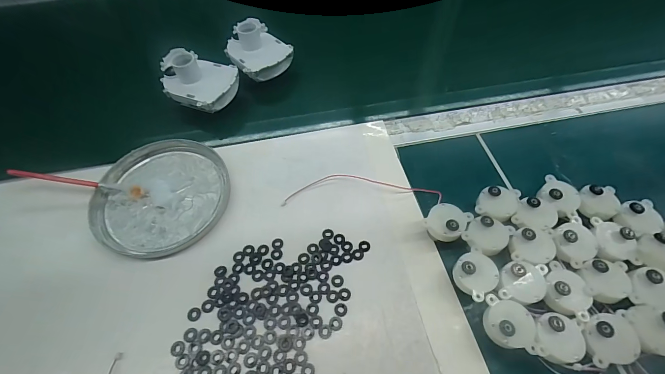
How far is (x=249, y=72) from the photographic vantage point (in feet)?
1.265

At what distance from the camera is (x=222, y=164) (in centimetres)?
33.5

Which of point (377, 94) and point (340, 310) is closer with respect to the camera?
point (340, 310)

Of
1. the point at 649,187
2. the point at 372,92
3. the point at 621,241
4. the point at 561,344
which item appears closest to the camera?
the point at 561,344

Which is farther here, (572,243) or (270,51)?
(270,51)

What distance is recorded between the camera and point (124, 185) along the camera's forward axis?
0.318 m

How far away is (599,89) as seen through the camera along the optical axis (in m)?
0.391

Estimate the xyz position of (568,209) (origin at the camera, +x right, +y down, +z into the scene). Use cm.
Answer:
(20.7, 2.0, 27.5)

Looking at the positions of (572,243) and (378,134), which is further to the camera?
(378,134)

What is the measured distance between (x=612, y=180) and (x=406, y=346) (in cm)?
27.6

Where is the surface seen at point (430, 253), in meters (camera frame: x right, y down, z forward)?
(0.088, 0.060, 0.281)

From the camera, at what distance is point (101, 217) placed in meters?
0.302

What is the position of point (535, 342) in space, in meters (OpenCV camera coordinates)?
(0.143, 0.109, 0.219)

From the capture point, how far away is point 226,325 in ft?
0.814

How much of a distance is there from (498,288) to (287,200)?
198 millimetres

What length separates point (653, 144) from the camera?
13.70 inches

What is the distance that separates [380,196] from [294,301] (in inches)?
5.08

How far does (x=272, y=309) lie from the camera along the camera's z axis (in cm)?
25.6

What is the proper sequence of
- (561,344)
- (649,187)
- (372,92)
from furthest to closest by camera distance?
(372,92)
(649,187)
(561,344)

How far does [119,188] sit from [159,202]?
0.044m

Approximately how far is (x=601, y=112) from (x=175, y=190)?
1.609 feet

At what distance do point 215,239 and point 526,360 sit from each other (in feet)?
0.900

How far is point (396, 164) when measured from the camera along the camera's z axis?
0.337 m
